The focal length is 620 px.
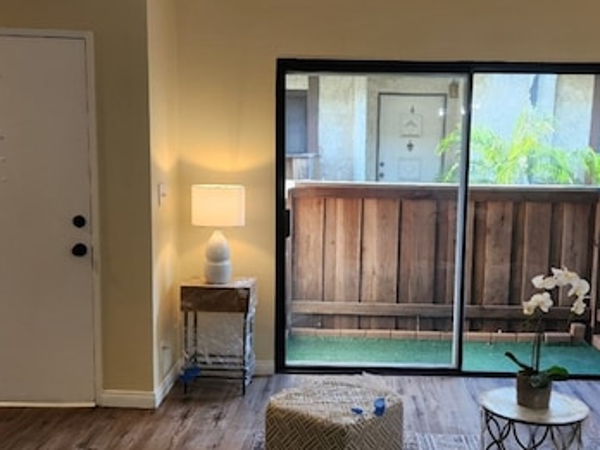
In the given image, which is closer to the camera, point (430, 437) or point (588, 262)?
point (430, 437)

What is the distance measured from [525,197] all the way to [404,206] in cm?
86

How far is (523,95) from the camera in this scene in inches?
159

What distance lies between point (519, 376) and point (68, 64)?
2.79 metres

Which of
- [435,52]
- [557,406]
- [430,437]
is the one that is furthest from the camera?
[435,52]

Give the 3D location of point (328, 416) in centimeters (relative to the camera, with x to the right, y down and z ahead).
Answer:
(12, 77, 250)

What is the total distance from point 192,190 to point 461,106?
1.82m

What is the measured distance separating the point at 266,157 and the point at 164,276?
1.00 m

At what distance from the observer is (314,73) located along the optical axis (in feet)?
13.4

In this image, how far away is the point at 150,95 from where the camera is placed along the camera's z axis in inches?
139

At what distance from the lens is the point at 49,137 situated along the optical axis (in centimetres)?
351

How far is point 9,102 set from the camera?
349 centimetres

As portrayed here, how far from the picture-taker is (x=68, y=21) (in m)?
3.45

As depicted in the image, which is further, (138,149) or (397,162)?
(397,162)

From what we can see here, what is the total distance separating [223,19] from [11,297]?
6.84ft

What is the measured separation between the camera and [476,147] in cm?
410

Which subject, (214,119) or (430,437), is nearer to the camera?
(430,437)

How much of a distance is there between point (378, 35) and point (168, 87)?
135 centimetres

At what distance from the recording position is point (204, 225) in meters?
3.85

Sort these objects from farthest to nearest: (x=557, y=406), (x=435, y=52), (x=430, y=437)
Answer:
(x=435, y=52)
(x=430, y=437)
(x=557, y=406)

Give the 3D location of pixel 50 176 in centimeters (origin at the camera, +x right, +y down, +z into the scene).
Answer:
(-136, -26, 353)

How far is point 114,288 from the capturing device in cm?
362

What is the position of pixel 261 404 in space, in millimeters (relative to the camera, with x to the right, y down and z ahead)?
(-230, 1085, 3758)
